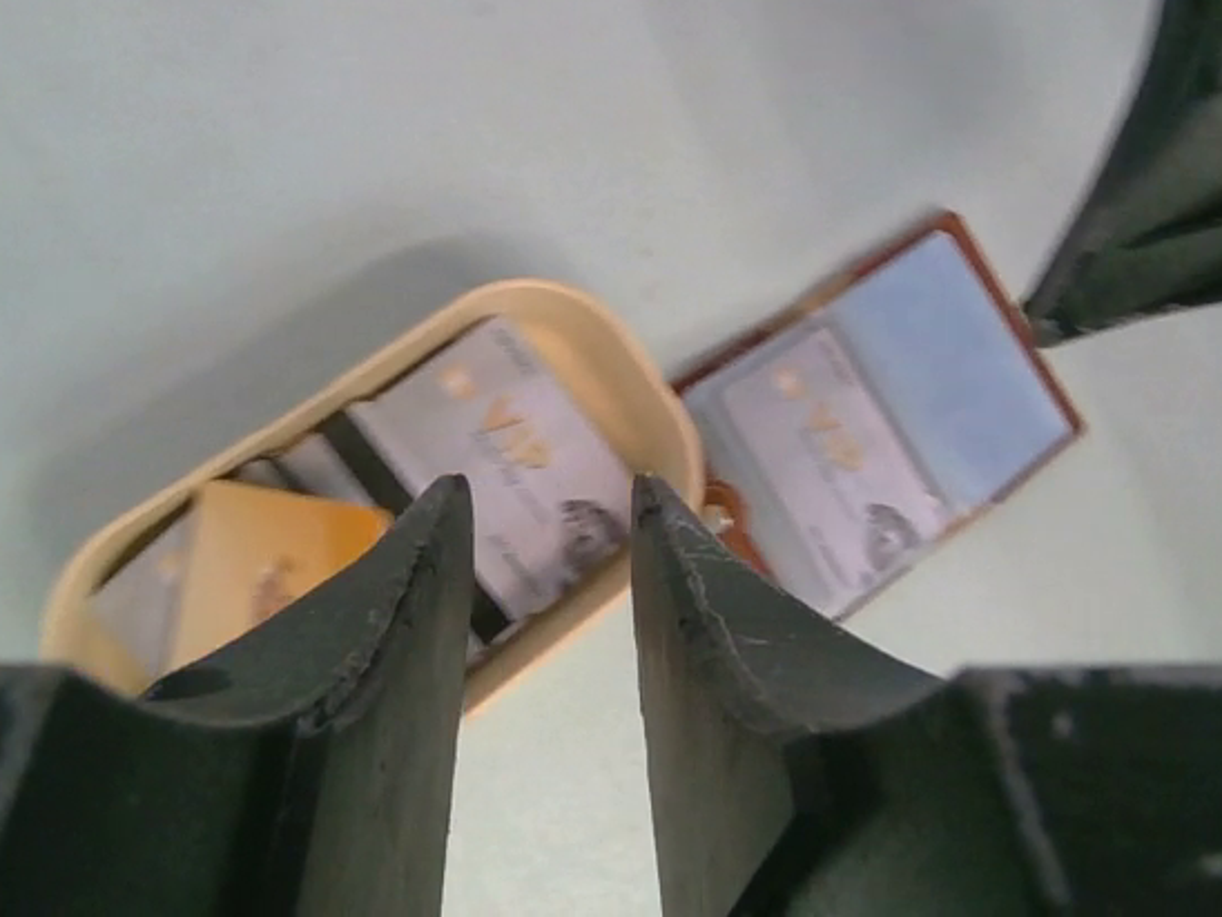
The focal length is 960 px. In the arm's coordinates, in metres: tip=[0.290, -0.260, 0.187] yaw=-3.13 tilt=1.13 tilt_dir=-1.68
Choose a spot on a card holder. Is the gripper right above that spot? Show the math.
Card holder: at (598, 360)
Spot straight below the gripper: (434, 559)
Offset right in the image: about 0.050 m
Offset up in the image: about 0.064 m
Image right, in the arm's axes = (cos(yaw), sin(yaw)) = (cos(-3.13), sin(-3.13)) = (-1.000, -0.012)
Image up, in the arm's axes = (-sin(yaw), cos(yaw)) = (0.012, -1.000)
Move = offset right * image right + offset up * image up = 0.050 * (-1.000, -0.012) + 0.064 * (0.012, -1.000) = (-0.049, -0.065) m
New position = tip + move = (0.290, -0.260) + (-0.049, -0.065) = (0.241, -0.325) m
Distance to move = sqrt((-0.049)^2 + (-0.065)^2) = 0.081 m
Lined up (within 0.02 m)? 0.081 >= 0.02, so no
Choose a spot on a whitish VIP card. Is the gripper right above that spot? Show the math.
Whitish VIP card: at (852, 494)
Spot straight below the gripper: (434, 559)
Offset right in the image: about 0.146 m
Offset up in the image: about 0.023 m
Image right, in the arm's axes = (cos(yaw), sin(yaw)) = (cos(-3.13), sin(-3.13)) = (-1.000, -0.012)
Image up, in the arm's axes = (-sin(yaw), cos(yaw)) = (0.012, -1.000)
Move = offset right * image right + offset up * image up = 0.146 * (-1.000, -0.012) + 0.023 * (0.012, -1.000) = (-0.146, -0.025) m
New position = tip + move = (0.290, -0.260) + (-0.146, -0.025) = (0.144, -0.285) m
Distance to move = sqrt((-0.146)^2 + (-0.025)^2) = 0.148 m
Lined up (within 0.02 m)? 0.148 >= 0.02, so no
